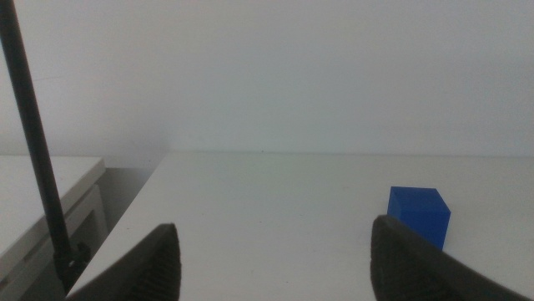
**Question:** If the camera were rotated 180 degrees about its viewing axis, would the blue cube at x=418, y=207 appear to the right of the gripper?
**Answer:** No.

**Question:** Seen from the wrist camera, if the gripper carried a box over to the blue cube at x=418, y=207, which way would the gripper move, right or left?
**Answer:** Right.

